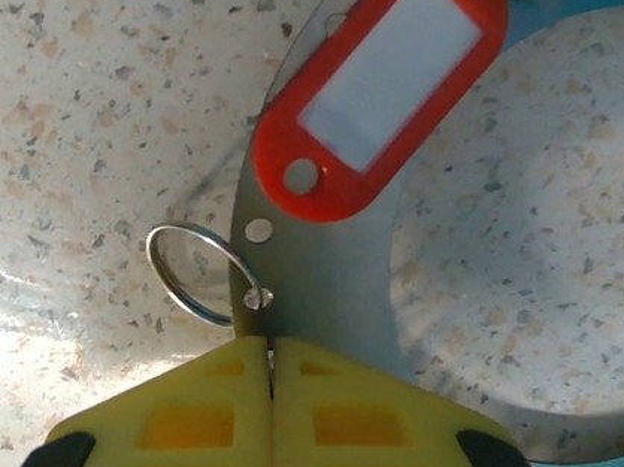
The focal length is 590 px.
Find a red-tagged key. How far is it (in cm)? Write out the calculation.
Location: (417, 41)
Edges: (328, 37), (433, 127)
Size in pixels = sqrt((433 - 328)^2 + (127 - 37)^2) = 138 px
Real size: about 2.2 cm
Depth = focal length * real size / size in pixels = 590 * 2.2 / 138 = 9.4 cm
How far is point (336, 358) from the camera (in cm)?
8.2
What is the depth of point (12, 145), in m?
0.101
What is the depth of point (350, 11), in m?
0.094
